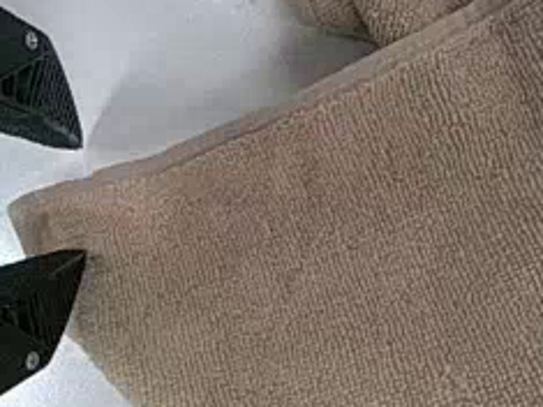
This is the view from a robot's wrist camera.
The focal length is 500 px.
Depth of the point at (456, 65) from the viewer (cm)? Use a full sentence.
The point at (456, 65) is at a depth of 18.3 cm.
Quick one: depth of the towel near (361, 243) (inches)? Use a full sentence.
Seen from the camera, the towel near (361, 243) lies at a depth of 7.6 in.
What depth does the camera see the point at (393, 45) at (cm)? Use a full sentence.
In this image, the depth of the point at (393, 45) is roughly 18.6 cm.
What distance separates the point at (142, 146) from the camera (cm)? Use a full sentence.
The point at (142, 146) appears at a camera distance of 21.0 cm.
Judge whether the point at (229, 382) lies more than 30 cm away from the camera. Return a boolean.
false
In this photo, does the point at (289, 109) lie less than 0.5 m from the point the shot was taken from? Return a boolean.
true
